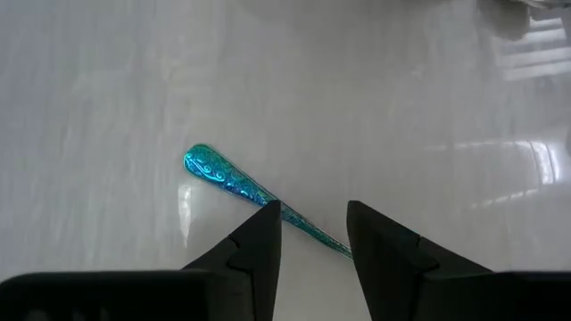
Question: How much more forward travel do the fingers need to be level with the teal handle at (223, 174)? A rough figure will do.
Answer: 6 centimeters

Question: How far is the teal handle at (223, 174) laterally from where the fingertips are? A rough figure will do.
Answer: Left: 5 centimeters

